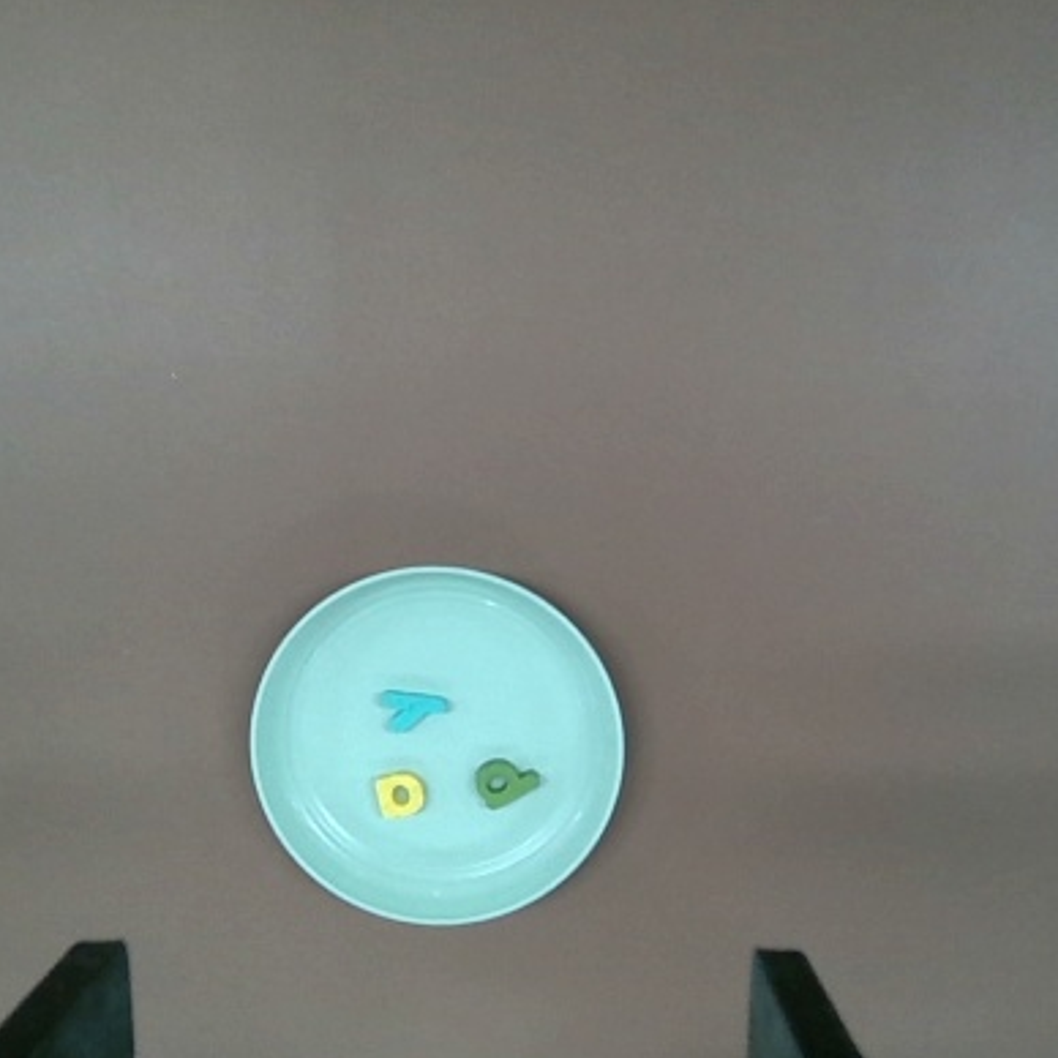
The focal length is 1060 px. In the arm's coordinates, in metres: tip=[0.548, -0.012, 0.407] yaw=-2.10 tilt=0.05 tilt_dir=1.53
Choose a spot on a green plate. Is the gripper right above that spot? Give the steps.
Green plate: at (320, 653)
Going straight down, the gripper lands at: (523, 599)
Gap right in the picture ≈ -0.110 m
Gap up in the picture ≈ -0.030 m
Picture right, in the arm's axes = (cos(yaw), sin(yaw)) = (cos(-2.10), sin(-2.10)) = (-0.505, -0.863)
Picture up, in the arm's axes = (-sin(yaw), cos(yaw)) = (0.863, -0.505)
Move = gap right * picture right + gap up * picture up = -0.110 * (-0.505, -0.863) + (-0.030) * (0.863, -0.505) = (0.030, 0.110) m
Target = tip + move = (0.548, -0.012) + (0.030, 0.110) = (0.578, 0.098) m
Length of the move = sqrt(0.030^2 + 0.110^2) = 0.114 m
Lined up (within 0.02 m)? 0.114 >= 0.02, so no
